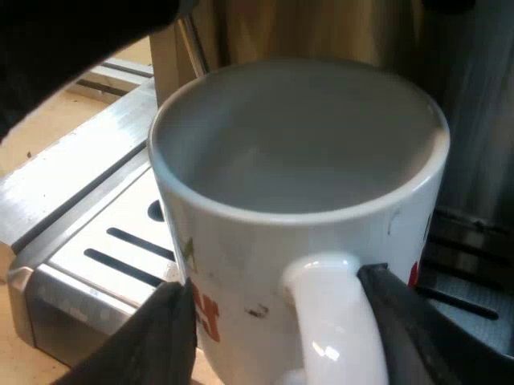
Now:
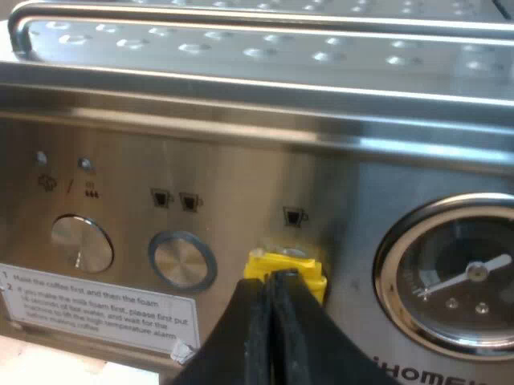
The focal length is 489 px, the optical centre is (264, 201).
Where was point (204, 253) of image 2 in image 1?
out of view
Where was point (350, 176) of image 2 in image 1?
out of view
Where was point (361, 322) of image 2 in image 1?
out of view
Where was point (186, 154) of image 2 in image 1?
out of view
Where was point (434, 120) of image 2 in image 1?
out of view
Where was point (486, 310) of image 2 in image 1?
out of view
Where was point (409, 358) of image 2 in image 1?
out of view
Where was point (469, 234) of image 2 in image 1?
out of view
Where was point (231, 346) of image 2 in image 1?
on the gripper
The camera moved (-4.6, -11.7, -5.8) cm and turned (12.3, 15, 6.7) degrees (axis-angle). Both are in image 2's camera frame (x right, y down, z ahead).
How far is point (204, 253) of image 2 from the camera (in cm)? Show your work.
Same point in image 1: out of view, so can't triangulate
Depth by eye ≈ 13.9 cm
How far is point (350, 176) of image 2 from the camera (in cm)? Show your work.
Same point in image 1: out of view, so can't triangulate
Depth by eye ≈ 11.3 cm
